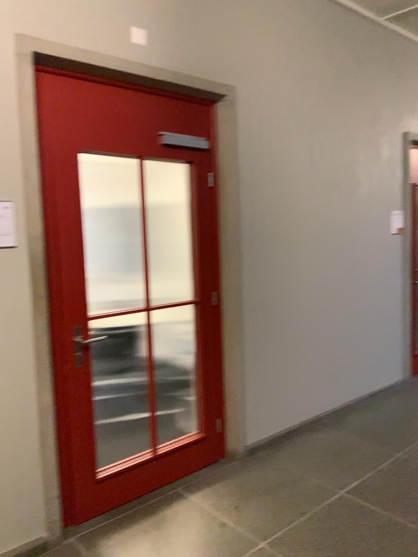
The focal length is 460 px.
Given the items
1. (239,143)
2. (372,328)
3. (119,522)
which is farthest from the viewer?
(372,328)

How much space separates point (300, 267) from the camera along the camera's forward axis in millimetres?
3559

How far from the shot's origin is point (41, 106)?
2.26 metres

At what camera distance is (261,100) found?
3.20 metres

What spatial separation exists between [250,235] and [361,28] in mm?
2273

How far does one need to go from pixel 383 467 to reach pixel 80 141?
8.88 feet

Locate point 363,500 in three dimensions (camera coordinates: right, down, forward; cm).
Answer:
(88, 129, 262)

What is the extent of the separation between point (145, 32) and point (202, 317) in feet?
5.63

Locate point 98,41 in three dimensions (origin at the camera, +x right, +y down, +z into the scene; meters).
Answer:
(-0.56, -1.18, 2.37)

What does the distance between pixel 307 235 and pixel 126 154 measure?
1.64 meters

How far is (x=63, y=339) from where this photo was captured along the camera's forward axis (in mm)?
2355

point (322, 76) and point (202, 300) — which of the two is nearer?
point (202, 300)

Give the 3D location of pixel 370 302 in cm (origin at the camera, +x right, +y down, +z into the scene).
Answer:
(150, 28, 427)

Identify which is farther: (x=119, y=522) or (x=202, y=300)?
(x=202, y=300)

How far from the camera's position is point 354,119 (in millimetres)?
3977

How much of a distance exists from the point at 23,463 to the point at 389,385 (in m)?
3.54

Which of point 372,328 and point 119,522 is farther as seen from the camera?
point 372,328

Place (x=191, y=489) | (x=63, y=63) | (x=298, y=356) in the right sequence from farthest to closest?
(x=298, y=356), (x=191, y=489), (x=63, y=63)

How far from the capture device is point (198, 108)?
9.68 feet

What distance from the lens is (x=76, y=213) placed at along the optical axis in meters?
2.38

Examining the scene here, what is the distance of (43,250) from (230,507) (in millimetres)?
1718

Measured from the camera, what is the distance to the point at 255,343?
3.23 m

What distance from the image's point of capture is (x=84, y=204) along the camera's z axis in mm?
2408
